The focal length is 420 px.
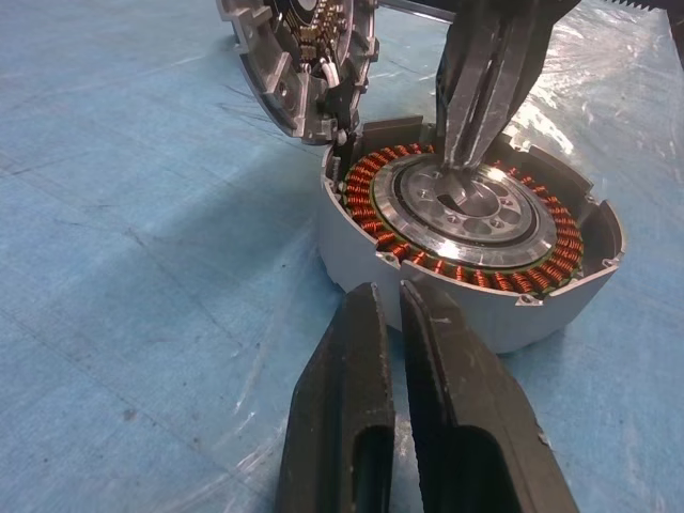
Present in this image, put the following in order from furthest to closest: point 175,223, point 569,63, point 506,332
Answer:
1. point 569,63
2. point 175,223
3. point 506,332

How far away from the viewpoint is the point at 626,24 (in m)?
0.48

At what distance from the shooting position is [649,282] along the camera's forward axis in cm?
15.2

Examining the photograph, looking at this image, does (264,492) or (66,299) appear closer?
(264,492)

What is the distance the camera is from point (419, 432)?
0.236 feet

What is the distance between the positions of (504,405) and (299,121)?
0.08 m

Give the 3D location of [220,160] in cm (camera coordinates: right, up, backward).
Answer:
(-4.8, 3.8, -16.6)

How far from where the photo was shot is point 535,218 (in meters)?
0.13

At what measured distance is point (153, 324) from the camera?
0.11 metres

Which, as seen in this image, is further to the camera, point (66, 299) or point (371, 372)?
point (66, 299)

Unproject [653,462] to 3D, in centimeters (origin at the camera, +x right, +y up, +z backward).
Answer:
(7.6, -5.0, -10.2)

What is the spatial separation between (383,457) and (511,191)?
99 millimetres

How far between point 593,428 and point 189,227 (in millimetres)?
129

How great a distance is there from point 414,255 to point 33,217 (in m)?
0.12

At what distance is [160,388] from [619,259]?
0.12 metres

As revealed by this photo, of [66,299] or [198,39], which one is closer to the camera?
[66,299]

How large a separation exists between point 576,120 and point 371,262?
0.714ft

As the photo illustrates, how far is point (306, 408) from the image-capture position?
0.212 ft

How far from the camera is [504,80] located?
0.413 ft

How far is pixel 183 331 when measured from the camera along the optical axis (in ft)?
0.36

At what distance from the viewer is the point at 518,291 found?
0.353 feet

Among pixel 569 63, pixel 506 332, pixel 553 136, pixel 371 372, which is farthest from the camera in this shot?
pixel 569 63

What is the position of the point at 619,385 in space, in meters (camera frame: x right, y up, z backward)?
(0.078, -0.036, -0.117)
